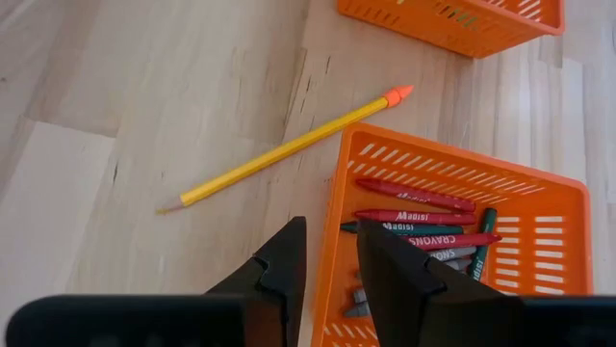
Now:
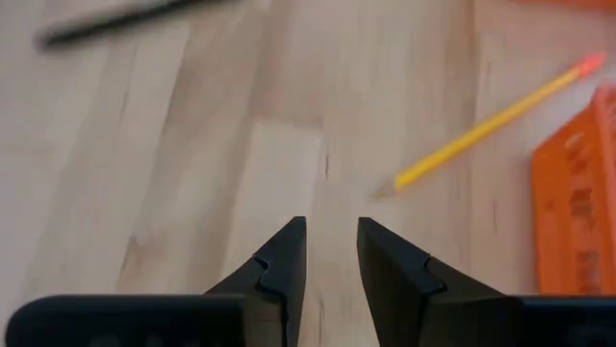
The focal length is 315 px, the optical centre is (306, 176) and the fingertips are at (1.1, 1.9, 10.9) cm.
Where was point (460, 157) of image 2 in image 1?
[262, 174]
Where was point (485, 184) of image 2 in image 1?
[282, 201]
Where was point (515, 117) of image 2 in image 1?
[322, 138]
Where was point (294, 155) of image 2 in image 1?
[78, 160]
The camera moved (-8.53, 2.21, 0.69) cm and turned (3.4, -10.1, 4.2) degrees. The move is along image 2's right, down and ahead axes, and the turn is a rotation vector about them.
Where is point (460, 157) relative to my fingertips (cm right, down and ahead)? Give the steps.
In image 1: (262, 174)
Lens distortion: small
Corrected for the turn = (262, 174) rotated by (-3.4, 10.1, -4.2) degrees = (318, 194)
Shift in x = 318 - 460 = -142 px
Pixels from centre = 318 - 306 = 12 px
Depth = (focal length * move right - pixels from centre * move ahead) / shift = (315 * (-8.53) - 12 * 0.69) / (-142) = (-2686.95 - 8.28) / (-142) = -2695.23 / (-142) = 19.0 cm
Right of the camera = (x - centre x) * depth / focal length = (460 - 306) * 19.0 / 315 = 9.3 cm
Down from the camera = (y - centre y) * depth / focal length = (157 - 176) * 19.0 / 315 = -1.1 cm
From the fingertips = (right, down, depth) - fingertips = (9.3, -1.1, 19.0) - (1.1, 1.9, 10.9) = (8.2, -3.0, 8.1) cm
Between the fingers? no
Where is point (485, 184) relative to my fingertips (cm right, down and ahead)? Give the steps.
In image 1: (282, 201)
Lens distortion: small
Corrected for the turn = (282, 201) rotated by (-3.4, 10.1, -4.2) degrees = (340, 220)
Shift in x = 340 - 485 = -145 px
Pixels from centre = 340 - 306 = 34 px
Depth = (focal length * move right - pixels from centre * move ahead) / shift = (315 * (-8.53) - 34 * 0.69) / (-145) = (-2686.95 - 23.46) / (-145) = -2710.41 / (-145) = 18.7 cm
Right of the camera: about 10.8 cm
Down from the camera: about 0.5 cm
From the fingertips = (right, down, depth) - fingertips = (10.8, 0.5, 18.7) - (1.1, 1.9, 10.9) = (9.7, -1.4, 7.8) cm
Between the fingers? no
